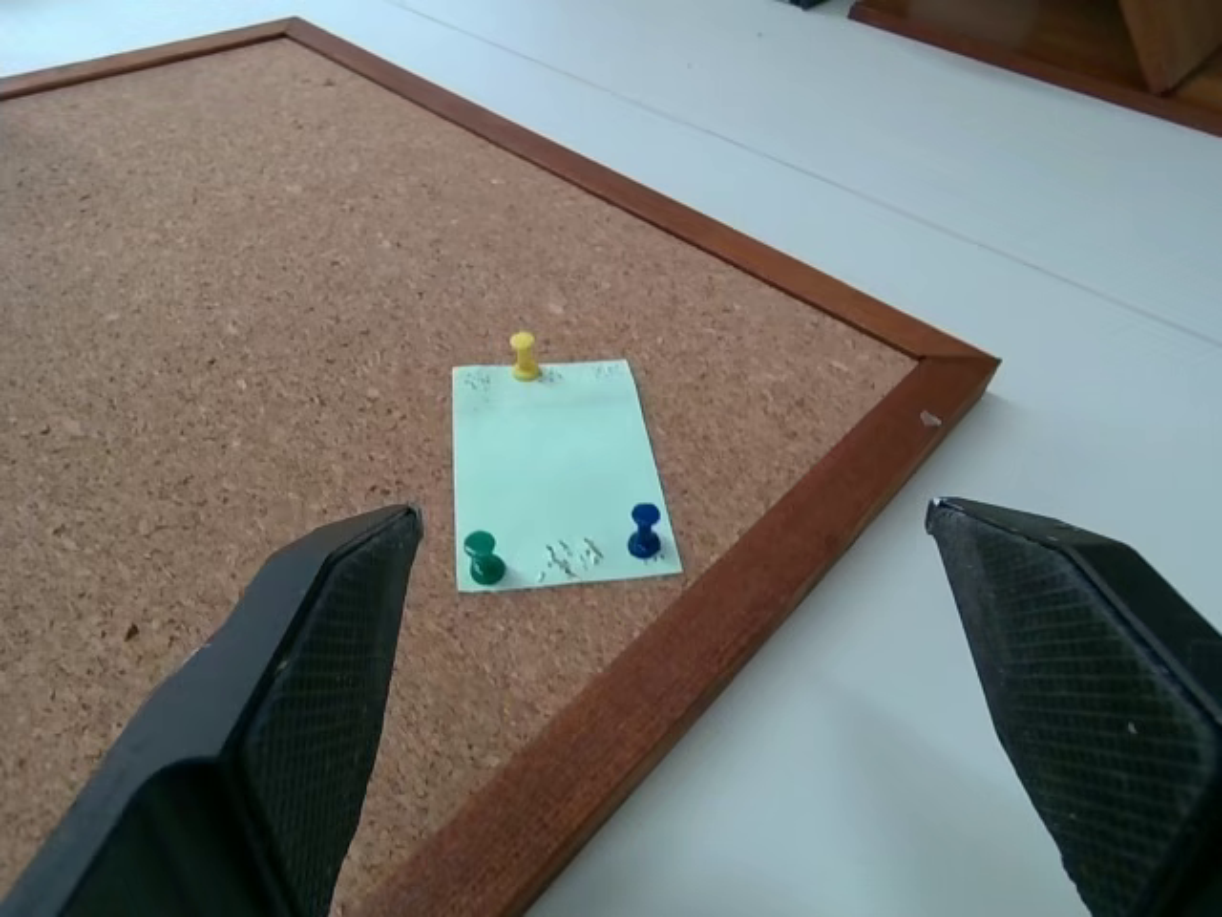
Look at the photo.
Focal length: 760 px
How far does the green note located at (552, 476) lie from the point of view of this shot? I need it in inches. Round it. The camera is 7 in from the green note located at (552, 476).
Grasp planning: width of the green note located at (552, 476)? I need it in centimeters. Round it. Maybe 5 cm.
